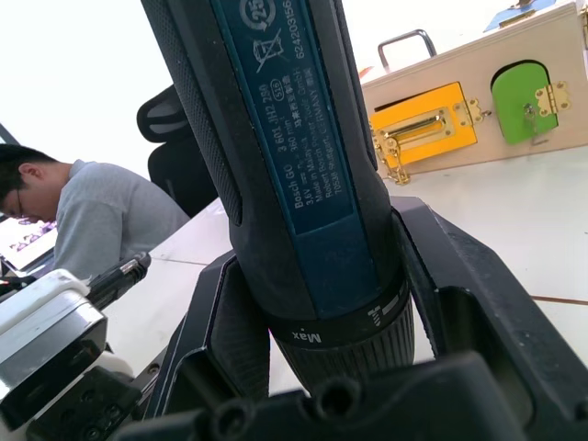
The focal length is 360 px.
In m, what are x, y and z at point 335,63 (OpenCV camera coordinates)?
(0.007, -0.026, 0.060)

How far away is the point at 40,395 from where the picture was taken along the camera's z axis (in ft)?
0.40

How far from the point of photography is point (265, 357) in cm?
7.7

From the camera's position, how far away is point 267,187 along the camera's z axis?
2.47 inches

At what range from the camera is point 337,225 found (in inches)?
2.64

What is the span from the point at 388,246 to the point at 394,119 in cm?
31.5

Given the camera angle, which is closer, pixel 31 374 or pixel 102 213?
pixel 31 374

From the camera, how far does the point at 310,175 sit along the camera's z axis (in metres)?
0.06

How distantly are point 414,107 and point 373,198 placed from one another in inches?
12.39

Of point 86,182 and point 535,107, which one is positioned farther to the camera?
point 86,182

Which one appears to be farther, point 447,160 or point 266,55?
point 447,160

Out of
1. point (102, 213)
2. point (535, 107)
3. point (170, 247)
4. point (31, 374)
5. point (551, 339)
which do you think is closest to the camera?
point (551, 339)

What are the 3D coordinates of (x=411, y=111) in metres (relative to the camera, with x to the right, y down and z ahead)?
(0.115, -0.104, 0.351)

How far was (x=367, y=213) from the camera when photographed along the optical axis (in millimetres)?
69

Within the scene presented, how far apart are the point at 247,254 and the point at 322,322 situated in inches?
0.82

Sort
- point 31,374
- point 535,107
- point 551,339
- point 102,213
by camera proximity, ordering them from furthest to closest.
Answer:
point 102,213 → point 535,107 → point 31,374 → point 551,339

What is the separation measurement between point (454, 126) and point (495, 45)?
7.5 centimetres

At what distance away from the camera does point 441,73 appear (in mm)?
328

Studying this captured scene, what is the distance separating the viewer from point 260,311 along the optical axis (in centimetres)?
8.0

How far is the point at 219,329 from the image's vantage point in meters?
0.06

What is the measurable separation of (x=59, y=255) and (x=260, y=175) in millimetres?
983

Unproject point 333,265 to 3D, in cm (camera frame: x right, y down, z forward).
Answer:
(0.8, 0.9, 6.9)

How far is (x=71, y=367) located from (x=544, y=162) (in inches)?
15.55
